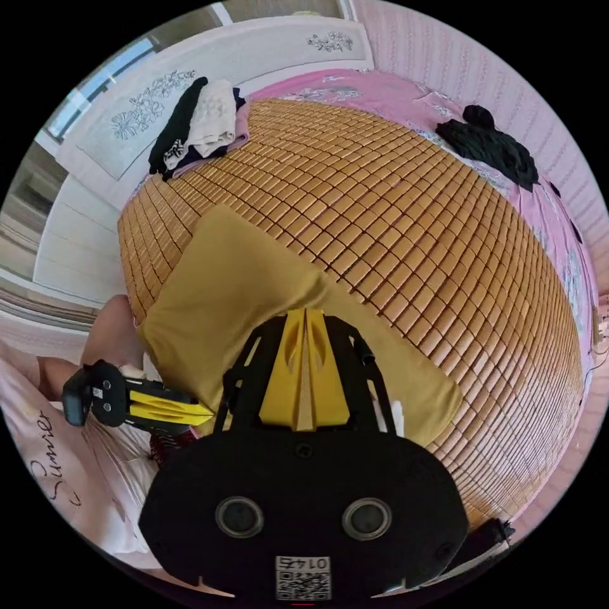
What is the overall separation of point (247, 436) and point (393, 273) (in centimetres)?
25.1

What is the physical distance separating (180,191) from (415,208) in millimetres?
570

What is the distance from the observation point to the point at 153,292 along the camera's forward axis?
305 millimetres

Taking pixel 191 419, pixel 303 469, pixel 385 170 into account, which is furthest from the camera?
pixel 385 170

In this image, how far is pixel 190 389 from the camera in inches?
9.79

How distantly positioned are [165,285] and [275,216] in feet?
0.83

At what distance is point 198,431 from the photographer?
23.8cm

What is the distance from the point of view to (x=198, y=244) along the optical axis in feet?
0.95

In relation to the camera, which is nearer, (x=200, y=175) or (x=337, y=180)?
(x=337, y=180)

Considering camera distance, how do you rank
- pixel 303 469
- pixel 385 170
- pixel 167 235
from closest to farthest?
1. pixel 303 469
2. pixel 385 170
3. pixel 167 235

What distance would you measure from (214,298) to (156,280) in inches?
7.63

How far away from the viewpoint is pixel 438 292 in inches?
8.50

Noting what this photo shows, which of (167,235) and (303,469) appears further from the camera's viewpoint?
(167,235)

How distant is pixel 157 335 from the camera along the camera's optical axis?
277 mm

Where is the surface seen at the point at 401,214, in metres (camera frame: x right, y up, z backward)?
(0.161, 0.163, -0.246)

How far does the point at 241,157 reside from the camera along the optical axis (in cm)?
33.4

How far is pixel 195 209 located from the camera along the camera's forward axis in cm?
32.0

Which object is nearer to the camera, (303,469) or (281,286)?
(303,469)

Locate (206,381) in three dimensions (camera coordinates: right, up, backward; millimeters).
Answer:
(-157, -109, -247)

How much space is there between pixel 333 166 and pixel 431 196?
0.20 meters

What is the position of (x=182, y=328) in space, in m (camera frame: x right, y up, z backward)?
(-0.215, -0.029, -0.269)

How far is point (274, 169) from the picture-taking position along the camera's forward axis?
0.987 feet

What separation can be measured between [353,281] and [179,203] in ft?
1.54
